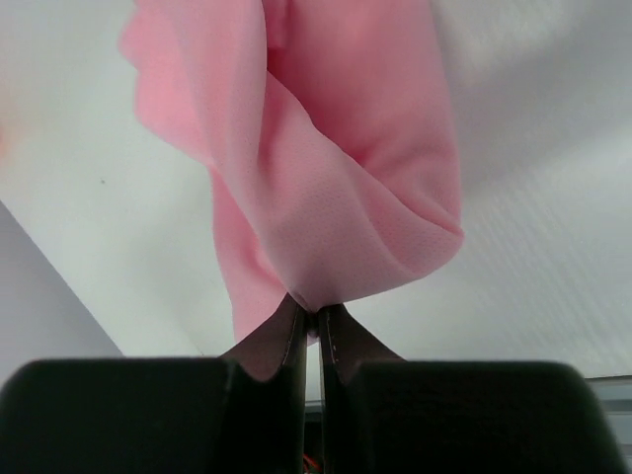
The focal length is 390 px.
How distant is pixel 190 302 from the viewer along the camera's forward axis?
37.2cm

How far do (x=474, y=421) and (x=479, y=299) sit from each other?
191mm

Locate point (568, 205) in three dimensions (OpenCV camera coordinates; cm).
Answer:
(10.5, -1.6, 16.1)

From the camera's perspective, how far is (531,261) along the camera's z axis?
180mm

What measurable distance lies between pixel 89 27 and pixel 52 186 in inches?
8.60

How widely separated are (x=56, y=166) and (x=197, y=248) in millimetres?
191

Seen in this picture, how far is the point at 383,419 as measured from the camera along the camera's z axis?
0.031m

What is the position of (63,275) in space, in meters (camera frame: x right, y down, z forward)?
(-0.356, 0.044, 0.537)

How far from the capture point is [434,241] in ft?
0.466

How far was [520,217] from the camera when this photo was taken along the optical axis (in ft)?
0.568

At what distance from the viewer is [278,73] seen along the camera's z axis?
0.603 feet

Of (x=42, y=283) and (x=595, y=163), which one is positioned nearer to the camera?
(x=595, y=163)

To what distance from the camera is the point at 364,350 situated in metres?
0.083

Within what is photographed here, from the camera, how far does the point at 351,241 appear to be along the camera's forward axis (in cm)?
12.6

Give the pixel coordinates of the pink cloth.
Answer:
(326,168)

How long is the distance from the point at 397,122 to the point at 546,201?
7.2 centimetres

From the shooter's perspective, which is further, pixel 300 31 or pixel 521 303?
pixel 521 303

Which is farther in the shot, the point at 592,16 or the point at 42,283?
the point at 42,283
